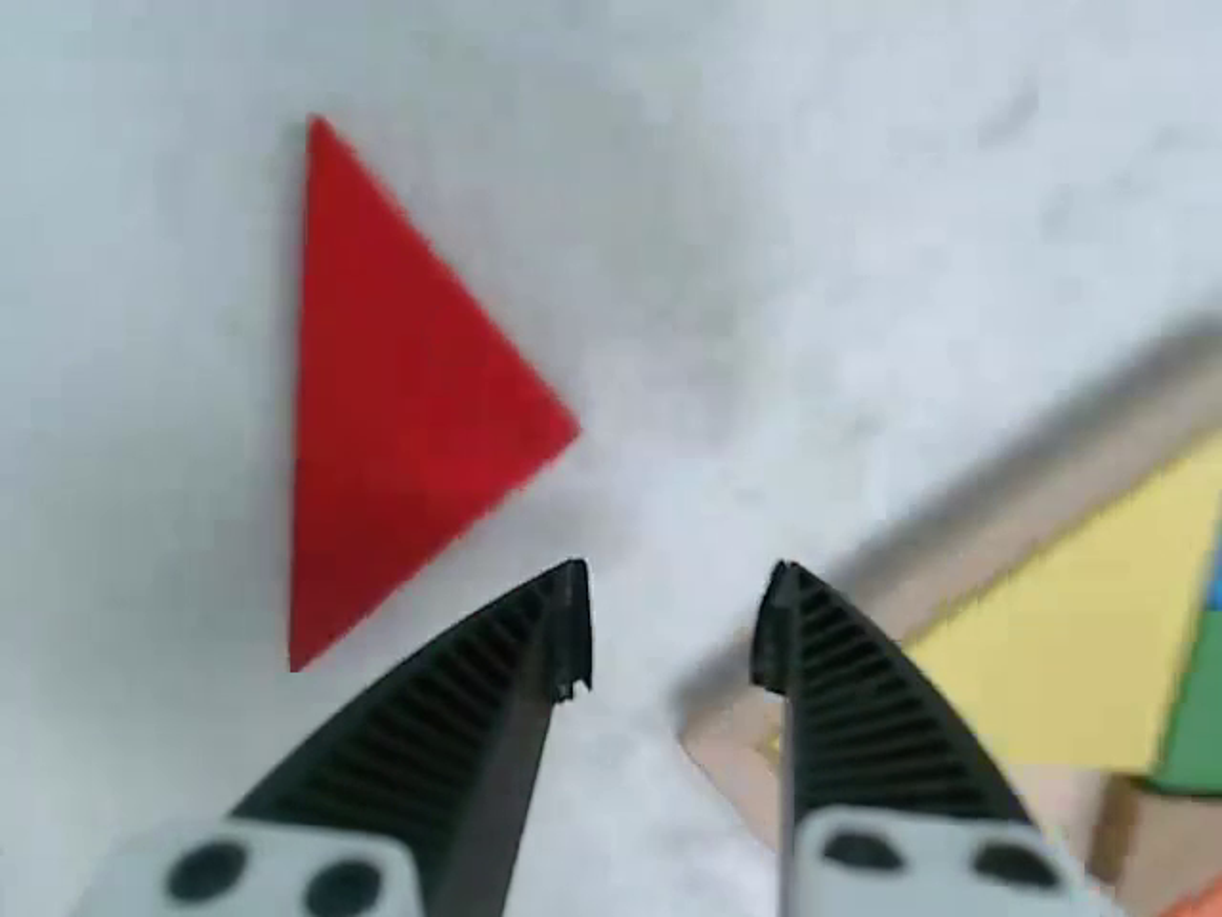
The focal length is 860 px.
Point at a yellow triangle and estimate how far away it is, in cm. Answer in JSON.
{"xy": [1058, 663], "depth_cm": 14.8}
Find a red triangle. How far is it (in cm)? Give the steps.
Location: (426, 419)
Endpoints: (299, 394), (561, 403)
Apparent size = √((561 − 299)² + (403 − 394)²) = 262 px
Actual size ≈ 4.4 cm
Depth = focal length × actual size / apparent size = 860 × 4.4 / 262 = 14.4 cm
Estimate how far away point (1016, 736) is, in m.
0.15
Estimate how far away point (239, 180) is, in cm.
14.0
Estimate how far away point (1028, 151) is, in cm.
13.8
